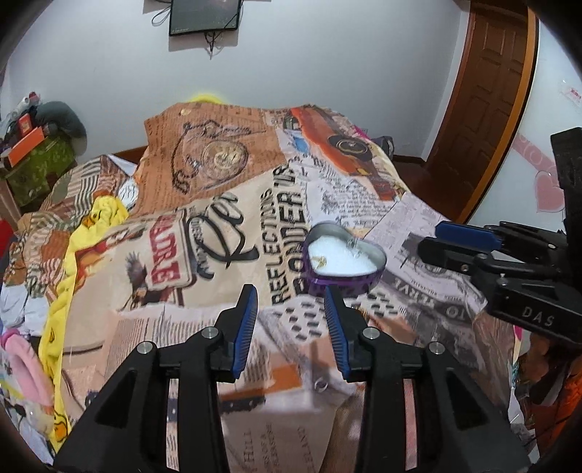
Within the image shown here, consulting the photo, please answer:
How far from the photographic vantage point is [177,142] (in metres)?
0.512

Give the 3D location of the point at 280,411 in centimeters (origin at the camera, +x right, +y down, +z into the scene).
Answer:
(-0.9, 14.7, 14.3)

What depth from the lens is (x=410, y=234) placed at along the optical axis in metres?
0.333

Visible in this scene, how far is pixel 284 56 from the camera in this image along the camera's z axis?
1.072 m

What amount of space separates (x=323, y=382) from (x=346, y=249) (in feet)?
0.538

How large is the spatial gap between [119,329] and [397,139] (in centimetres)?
224.4

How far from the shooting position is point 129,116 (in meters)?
1.010

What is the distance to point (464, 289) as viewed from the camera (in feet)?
0.760

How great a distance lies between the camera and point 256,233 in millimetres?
304

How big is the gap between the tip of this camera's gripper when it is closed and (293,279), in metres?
0.120

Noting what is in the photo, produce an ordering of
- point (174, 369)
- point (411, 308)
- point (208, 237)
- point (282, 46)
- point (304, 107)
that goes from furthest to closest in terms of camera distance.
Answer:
point (282, 46) > point (304, 107) > point (208, 237) > point (411, 308) > point (174, 369)

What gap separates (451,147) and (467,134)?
23.2 cm

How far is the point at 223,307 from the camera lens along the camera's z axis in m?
0.217

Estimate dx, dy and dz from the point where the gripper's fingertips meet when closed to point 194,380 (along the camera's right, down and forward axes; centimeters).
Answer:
(-3.0, 1.1, -7.6)

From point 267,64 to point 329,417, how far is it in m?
1.550

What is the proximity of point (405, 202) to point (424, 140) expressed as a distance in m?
2.068

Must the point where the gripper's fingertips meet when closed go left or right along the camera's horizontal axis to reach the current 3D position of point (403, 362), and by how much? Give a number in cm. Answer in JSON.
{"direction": "right", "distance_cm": 3.9}

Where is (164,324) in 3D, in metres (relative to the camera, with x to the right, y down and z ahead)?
(-0.129, 0.091, 0.186)

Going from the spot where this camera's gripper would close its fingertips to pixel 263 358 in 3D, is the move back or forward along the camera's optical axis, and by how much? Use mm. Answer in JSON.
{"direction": "forward", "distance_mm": 52}

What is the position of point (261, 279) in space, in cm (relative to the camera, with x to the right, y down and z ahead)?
(-3.6, 5.4, 26.1)

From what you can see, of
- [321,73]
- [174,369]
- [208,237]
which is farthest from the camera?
[321,73]

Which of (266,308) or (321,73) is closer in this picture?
(266,308)

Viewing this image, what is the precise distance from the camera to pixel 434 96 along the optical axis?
1.481 metres

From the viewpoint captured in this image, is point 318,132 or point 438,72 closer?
point 318,132

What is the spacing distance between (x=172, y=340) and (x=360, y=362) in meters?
0.186

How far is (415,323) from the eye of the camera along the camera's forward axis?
0.649ft

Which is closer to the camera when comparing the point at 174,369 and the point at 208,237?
the point at 174,369
